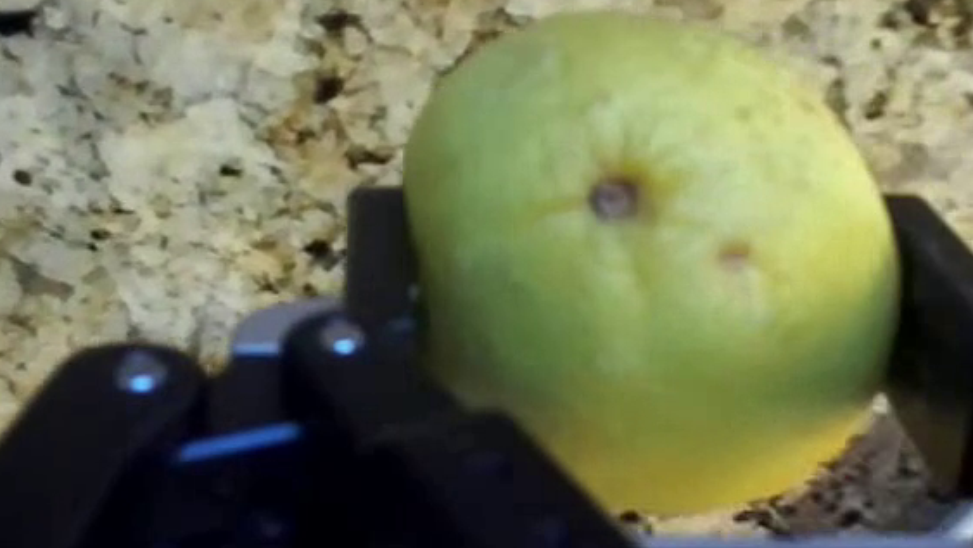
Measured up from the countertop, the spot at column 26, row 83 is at 0cm.
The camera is 25cm above the countertop.
